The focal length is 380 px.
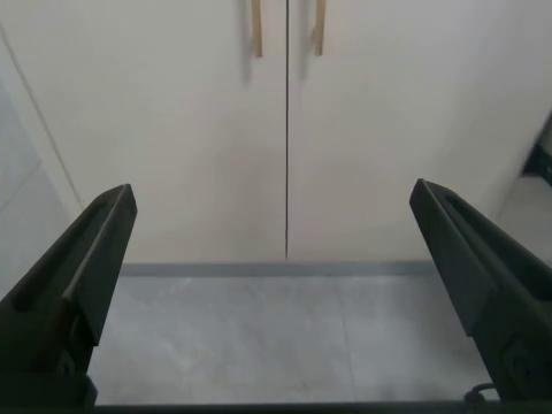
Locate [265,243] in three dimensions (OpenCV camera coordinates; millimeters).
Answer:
(-24, 73, 763)

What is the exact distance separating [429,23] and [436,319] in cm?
60.7

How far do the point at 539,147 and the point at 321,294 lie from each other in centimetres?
49.9

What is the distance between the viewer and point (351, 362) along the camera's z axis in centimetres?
76.2

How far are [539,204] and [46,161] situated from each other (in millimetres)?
876

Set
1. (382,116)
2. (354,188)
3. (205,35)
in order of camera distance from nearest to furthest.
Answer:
(205,35)
(382,116)
(354,188)

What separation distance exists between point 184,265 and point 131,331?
0.186 metres

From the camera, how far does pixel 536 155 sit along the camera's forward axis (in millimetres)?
645

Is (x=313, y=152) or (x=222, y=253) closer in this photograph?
(x=313, y=152)

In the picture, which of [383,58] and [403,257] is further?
[403,257]

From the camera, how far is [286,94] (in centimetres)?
55.2

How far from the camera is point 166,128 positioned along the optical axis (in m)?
0.578

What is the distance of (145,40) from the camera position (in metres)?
0.490

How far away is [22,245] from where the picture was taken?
1.853 ft

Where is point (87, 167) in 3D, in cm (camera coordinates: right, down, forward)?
(-32.3, -6.8, 62.2)

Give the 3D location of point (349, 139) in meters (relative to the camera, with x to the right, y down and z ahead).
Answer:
(0.114, -0.106, 0.605)

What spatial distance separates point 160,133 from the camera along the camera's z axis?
58.4 centimetres

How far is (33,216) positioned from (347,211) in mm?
546

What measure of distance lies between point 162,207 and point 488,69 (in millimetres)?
558

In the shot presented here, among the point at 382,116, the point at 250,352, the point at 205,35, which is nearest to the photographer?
the point at 205,35

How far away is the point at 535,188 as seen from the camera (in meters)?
0.688

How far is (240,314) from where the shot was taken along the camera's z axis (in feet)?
2.730
